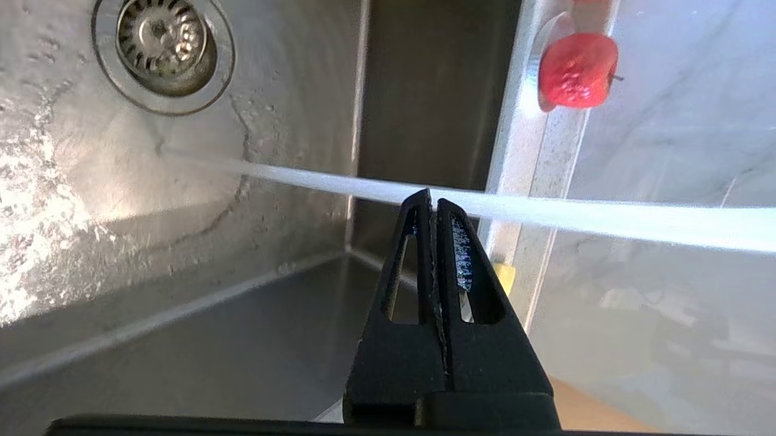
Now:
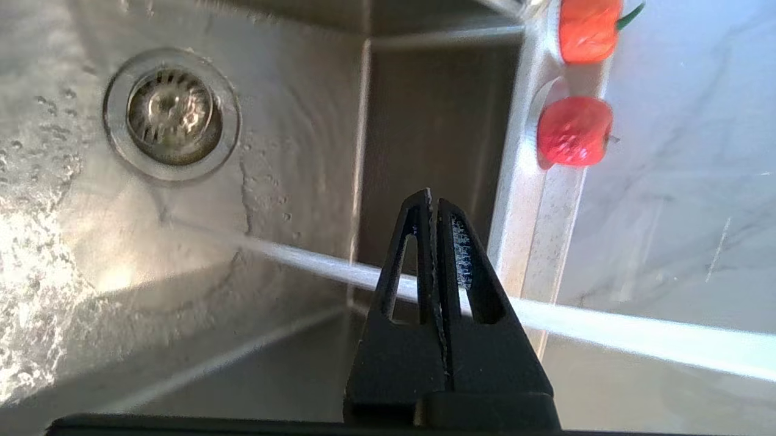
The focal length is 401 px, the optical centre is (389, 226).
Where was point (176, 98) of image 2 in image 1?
[167, 26]
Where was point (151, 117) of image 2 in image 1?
[143, 44]
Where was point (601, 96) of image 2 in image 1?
[608, 32]
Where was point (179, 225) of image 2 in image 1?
[175, 157]
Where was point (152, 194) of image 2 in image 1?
[146, 124]
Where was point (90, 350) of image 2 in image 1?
[91, 278]
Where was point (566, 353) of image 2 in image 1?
[559, 299]
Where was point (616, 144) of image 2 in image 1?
[620, 83]
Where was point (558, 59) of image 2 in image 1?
out of view
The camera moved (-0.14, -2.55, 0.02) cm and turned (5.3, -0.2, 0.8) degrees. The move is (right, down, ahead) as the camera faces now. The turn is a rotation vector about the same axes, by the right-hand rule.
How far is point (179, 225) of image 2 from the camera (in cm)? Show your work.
Match in image 1: (175, 157)
Lens distortion: small
With the camera's turn undone = (175, 157) rotated by (-5.3, 0.2, -0.8) degrees = (178, 198)
Disparity in y = 198 − 225 = -27 px
Pixels from centre = 198 − 226 = -28 px
Depth = (focal length × move down − pixels from centre × move ahead) ÷ disparity = (401 × (-2.55) − (-28) × 0.02) ÷ (-27) = (-1022.55 − (-0.56)) ÷ (-27) = -1021.99 ÷ (-27) = 37.9 cm
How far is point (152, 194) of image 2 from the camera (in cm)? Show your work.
Match in image 1: (146, 124)
Lens distortion: small
With the camera's turn undone = (146, 124) rotated by (-5.3, 0.2, -0.8) degrees = (151, 166)
Disparity in y = 166 − 194 = -28 px
Pixels from centre = 166 − 226 = -60 px
Depth = (focal length × move down − pixels from centre × move ahead) ÷ disparity = (401 × (-2.55) − (-60) × 0.02) ÷ (-28) = (-1022.55 − (-1.2)) ÷ (-28) = -1021.35 ÷ (-28) = 36.5 cm
